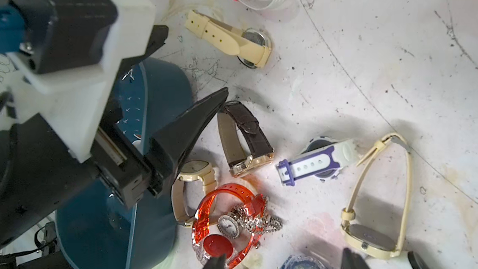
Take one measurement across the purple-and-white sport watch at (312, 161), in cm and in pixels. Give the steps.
Actual size ≈ 6.0 cm
Edge pixels: (278, 173), (355, 147)
Size in the image = √((355 - 278)² + (173 - 147)²) = 81 px
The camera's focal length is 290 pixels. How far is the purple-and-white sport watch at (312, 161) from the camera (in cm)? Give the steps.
Depth = focal length · actual size / size in the image = 290 · 6.0 / 81 = 21.5 cm
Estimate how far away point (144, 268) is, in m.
0.296
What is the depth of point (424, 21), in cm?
20.0
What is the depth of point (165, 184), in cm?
18.9
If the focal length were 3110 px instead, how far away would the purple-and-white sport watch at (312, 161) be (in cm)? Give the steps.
Depth = focal length · actual size / size in the image = 3110 · 6.0 / 81 = 230.4 cm
